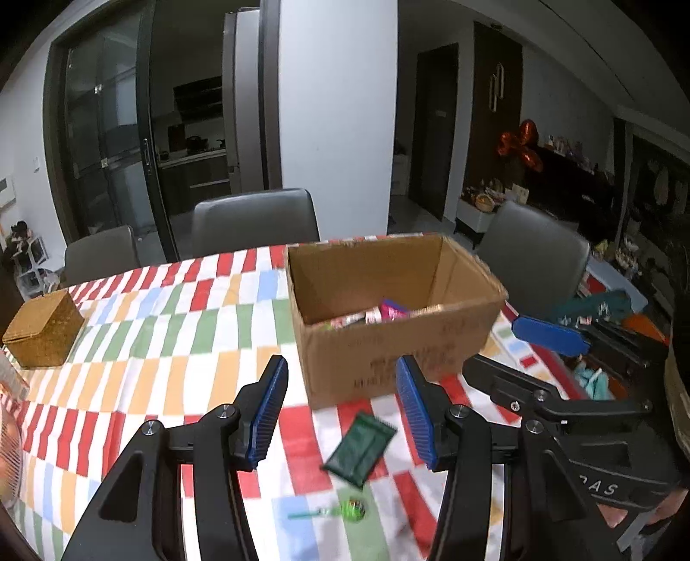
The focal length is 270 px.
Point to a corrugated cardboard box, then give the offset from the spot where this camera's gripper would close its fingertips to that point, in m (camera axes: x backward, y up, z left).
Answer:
(388, 328), offset (-0.098, 0.004, -0.041)

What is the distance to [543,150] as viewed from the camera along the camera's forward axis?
187.3 cm

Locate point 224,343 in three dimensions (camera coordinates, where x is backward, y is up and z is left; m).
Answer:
(-0.387, -0.079, 0.187)

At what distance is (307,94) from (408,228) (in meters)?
1.805

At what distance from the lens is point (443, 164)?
98.99 inches

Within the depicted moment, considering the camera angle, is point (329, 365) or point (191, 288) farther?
point (191, 288)

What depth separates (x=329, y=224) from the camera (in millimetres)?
1447

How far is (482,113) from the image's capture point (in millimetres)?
1761

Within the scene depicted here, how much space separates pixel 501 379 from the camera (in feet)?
0.327

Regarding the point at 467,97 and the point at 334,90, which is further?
the point at 467,97

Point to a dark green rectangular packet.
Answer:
(360, 451)

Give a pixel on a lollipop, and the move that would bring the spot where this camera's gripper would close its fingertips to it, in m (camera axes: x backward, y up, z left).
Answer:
(345, 512), offset (-0.059, -0.173, -0.004)

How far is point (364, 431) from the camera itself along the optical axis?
27.4 cm

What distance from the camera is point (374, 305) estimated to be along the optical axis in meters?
0.408

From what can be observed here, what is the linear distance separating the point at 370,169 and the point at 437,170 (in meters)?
1.824

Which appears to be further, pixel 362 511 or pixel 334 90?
pixel 334 90

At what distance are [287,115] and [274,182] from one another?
1.170ft

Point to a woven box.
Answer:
(43, 330)

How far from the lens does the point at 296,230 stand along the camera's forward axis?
0.739 metres

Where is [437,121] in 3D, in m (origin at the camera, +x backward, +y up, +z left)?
(-2.421, 1.956, -1.086)

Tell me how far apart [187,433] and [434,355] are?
0.264 meters
